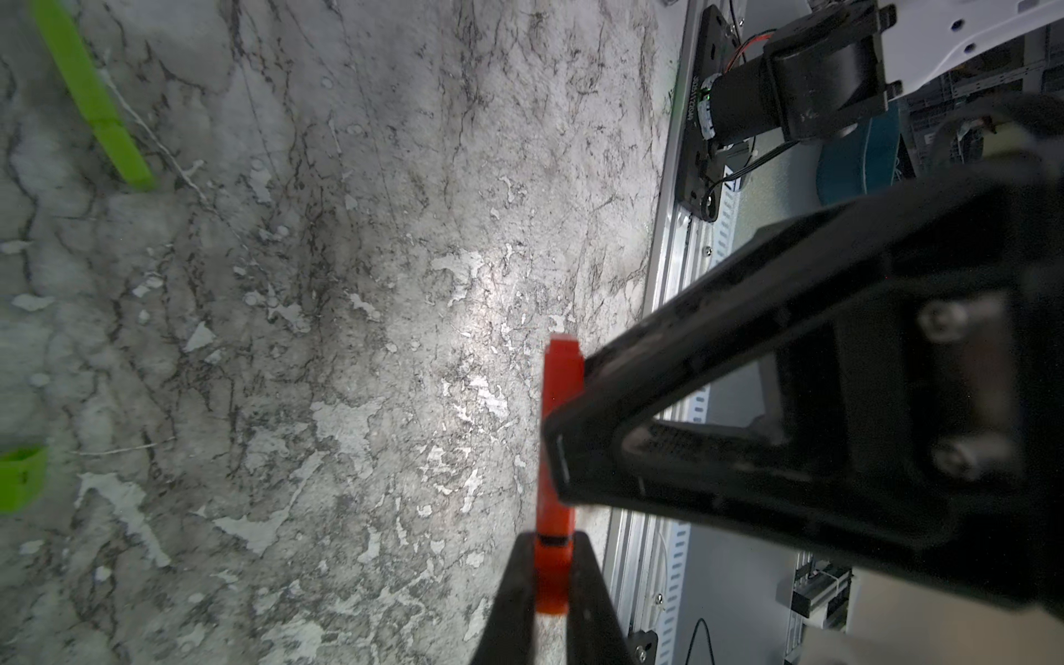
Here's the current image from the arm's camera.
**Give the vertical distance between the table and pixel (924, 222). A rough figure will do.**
Its height is 212 millimetres.

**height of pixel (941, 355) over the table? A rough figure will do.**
Its height is 214 millimetres.

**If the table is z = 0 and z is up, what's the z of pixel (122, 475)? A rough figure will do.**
It's 0 millimetres up.

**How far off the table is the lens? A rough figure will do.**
The camera is at 221 millimetres.

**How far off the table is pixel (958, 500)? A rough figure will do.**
It's 217 millimetres up.

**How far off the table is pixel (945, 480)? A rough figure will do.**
It's 215 millimetres up.

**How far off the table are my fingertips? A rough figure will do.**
The tips are 149 millimetres up.

